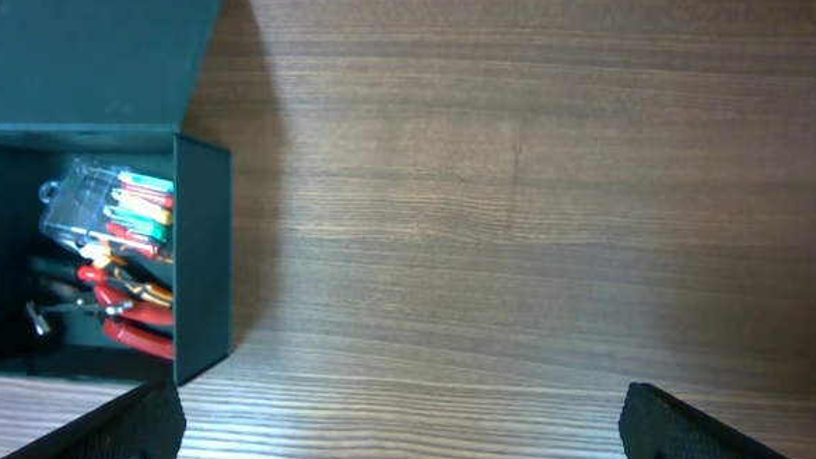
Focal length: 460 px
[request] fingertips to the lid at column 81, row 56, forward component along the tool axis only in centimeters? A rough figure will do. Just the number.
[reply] 30
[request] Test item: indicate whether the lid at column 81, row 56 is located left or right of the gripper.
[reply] left
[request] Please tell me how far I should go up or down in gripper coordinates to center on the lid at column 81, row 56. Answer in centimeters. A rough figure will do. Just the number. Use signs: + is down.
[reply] -5
